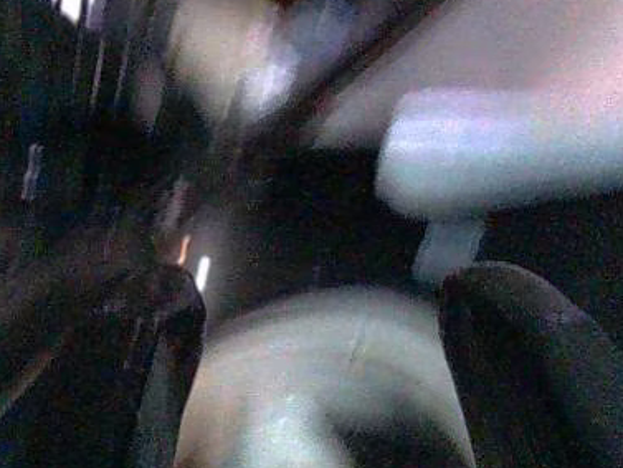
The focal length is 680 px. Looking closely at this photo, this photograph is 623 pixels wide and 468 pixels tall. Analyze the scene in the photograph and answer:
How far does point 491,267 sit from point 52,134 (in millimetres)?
388

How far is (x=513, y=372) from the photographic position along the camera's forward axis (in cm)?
7.8

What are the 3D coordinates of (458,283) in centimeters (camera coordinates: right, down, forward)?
(2.0, 0.7, 9.5)

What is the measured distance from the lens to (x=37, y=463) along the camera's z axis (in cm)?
6.1

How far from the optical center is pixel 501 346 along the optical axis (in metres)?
0.082

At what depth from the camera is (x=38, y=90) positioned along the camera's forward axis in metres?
0.427

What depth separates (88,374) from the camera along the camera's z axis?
0.232 feet

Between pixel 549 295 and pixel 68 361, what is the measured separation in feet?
0.189

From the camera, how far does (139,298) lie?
0.278ft

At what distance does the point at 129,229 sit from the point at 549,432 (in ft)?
1.297

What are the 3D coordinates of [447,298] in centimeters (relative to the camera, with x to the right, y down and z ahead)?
(1.9, 0.9, 9.8)

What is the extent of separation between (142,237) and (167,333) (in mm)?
371

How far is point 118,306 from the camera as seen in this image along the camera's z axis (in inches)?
3.27

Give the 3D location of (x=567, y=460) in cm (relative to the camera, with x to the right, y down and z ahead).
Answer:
(2.4, 2.1, 6.5)

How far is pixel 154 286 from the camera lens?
0.088 meters

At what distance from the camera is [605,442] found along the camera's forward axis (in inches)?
2.51
